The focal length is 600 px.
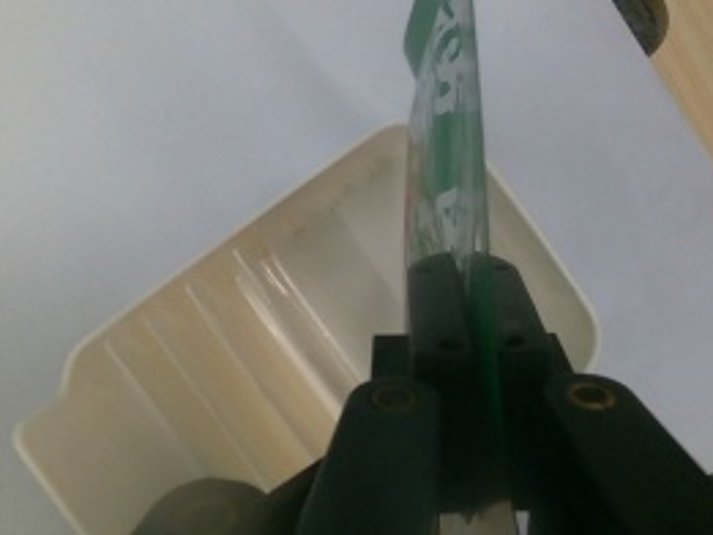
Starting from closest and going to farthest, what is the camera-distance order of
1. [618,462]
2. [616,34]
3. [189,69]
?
1. [618,462]
2. [616,34]
3. [189,69]

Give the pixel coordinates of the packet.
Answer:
(449, 146)

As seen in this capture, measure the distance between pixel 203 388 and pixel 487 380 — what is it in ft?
0.930

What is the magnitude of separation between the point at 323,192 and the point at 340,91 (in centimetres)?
5.8

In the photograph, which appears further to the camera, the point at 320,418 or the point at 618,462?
the point at 320,418

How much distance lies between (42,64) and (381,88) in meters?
0.193

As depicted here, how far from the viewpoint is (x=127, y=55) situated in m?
0.345

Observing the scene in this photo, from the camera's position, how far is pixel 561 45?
31.7 centimetres

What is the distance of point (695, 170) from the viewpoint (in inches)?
12.30

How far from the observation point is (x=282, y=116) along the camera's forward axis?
0.337 metres

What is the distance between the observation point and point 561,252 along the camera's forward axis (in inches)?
12.71

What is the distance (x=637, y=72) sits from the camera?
31.3 centimetres

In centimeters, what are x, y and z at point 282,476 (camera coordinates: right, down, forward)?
(-4.1, 11.9, 34.2)

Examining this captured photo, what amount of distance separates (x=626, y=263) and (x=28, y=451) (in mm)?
308

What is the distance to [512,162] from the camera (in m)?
0.323

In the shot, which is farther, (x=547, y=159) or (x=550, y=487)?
(x=547, y=159)

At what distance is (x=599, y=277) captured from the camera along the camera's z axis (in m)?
0.321

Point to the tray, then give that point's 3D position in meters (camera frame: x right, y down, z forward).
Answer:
(239, 350), at (-0.065, 0.047, 0.340)

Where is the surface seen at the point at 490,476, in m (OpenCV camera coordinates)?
(0.019, 0.029, 0.080)
